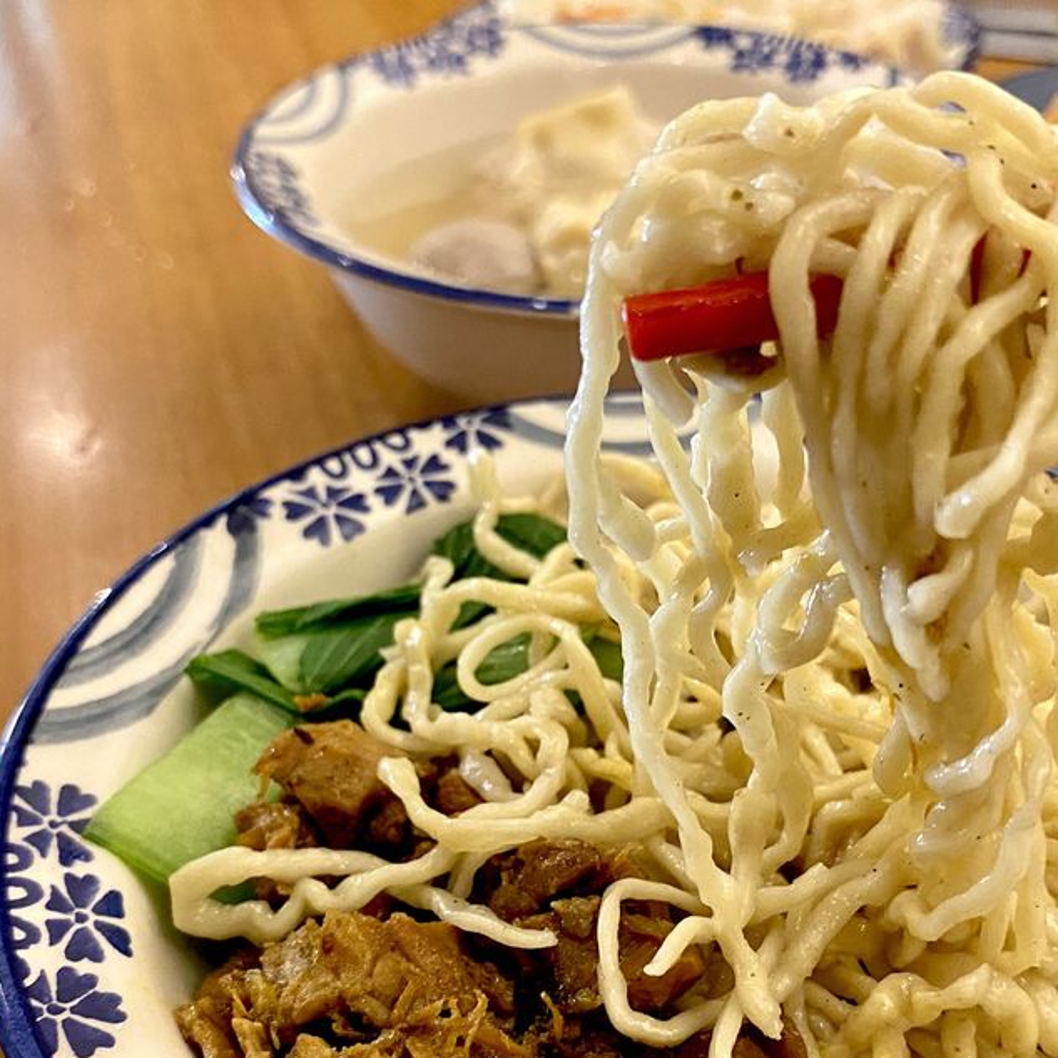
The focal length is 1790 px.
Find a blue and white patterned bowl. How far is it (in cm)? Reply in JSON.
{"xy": [445, 129], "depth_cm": 45.0}
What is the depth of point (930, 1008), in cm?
24.9
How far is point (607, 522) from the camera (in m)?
0.235
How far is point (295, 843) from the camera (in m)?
0.266
